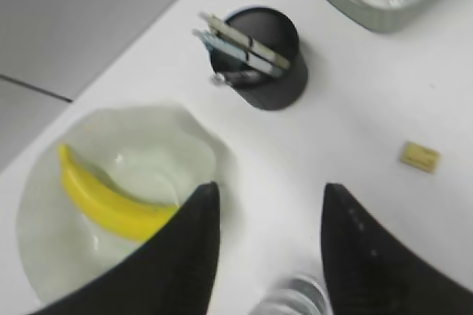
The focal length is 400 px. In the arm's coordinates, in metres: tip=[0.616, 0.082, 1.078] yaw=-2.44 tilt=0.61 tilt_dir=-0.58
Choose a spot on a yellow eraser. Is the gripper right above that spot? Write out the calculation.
Yellow eraser: pixel (423, 158)
Where the gripper would land: (321, 199)
Error right in the picture ≈ 0.100 m
Error up in the picture ≈ 0.041 m
Picture right, in the arm's axes = (cos(yaw), sin(yaw)) = (cos(-2.44), sin(-2.44)) = (-0.764, -0.645)
Picture up, in the arm's axes = (-sin(yaw), cos(yaw)) = (0.645, -0.764)
Move = error right · picture right + error up · picture up = 0.100 · (-0.764, -0.645) + 0.041 · (0.645, -0.764) = (-0.050, -0.096) m
New position = tip + move = (0.616, 0.082) + (-0.050, -0.096) = (0.566, -0.014) m
Distance to move = √((-0.050)² + (-0.096)²) = 0.108 m
Lined up (within 0.02 m)? 0.108 ≥ 0.02, so no
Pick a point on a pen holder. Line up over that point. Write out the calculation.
Pen holder: pixel (265, 25)
Where the gripper would land: (321, 199)
Error right in the picture ≈ -0.043 m
Error up in the picture ≈ 0.158 m
Picture right, in the arm's axes = (cos(yaw), sin(yaw)) = (cos(-2.44), sin(-2.44)) = (-0.764, -0.645)
Picture up, in the arm's axes = (-sin(yaw), cos(yaw)) = (0.645, -0.764)
Move = error right · picture right + error up · picture up = -0.043 · (-0.764, -0.645) + 0.158 · (0.645, -0.764) = (0.135, -0.093) m
New position = tip + move = (0.616, 0.082) + (0.135, -0.093) = (0.751, -0.011) m
Distance to move = √(0.135² + (-0.093)²) = 0.164 m
Already lined up (within 0.02 m)? 0.164 ≥ 0.02, so no
